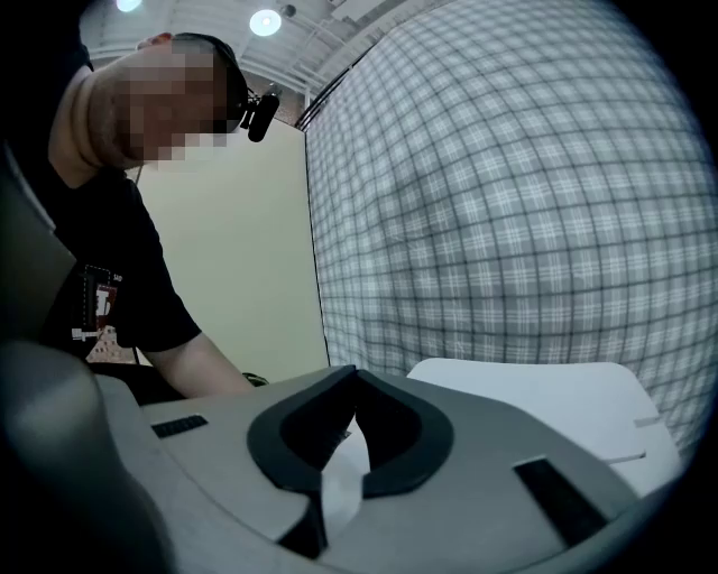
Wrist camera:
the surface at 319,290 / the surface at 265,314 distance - 12.1 inches
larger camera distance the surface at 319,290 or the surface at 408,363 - the surface at 319,290
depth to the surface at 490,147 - 10.2 inches
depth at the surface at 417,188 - 16.4 inches
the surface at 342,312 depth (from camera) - 29.5 inches
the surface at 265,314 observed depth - 27.2 inches
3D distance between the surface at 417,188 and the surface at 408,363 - 20.5 inches
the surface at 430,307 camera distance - 16.8 inches
